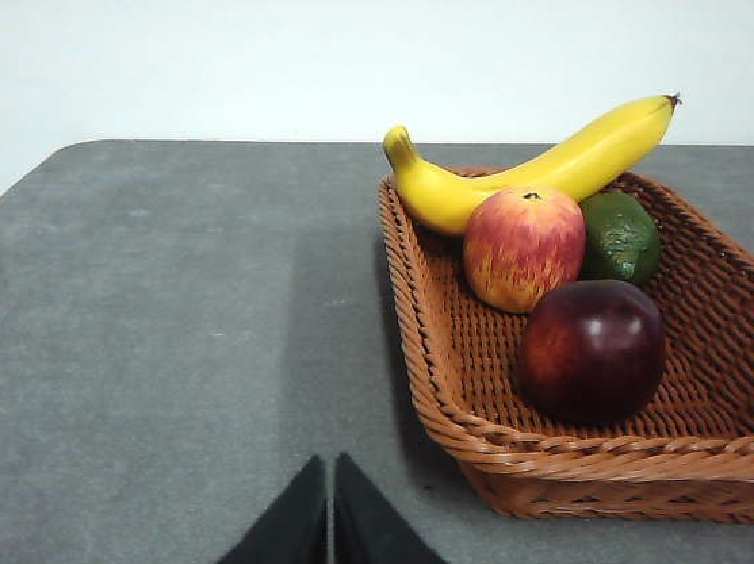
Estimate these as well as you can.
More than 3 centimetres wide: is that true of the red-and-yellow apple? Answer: yes
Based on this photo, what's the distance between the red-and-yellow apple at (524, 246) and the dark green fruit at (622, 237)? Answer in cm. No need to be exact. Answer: ~7 centimetres
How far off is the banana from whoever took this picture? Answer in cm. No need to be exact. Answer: ~40 centimetres
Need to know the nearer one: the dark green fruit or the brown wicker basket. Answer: the brown wicker basket
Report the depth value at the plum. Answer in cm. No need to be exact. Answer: ~27 centimetres
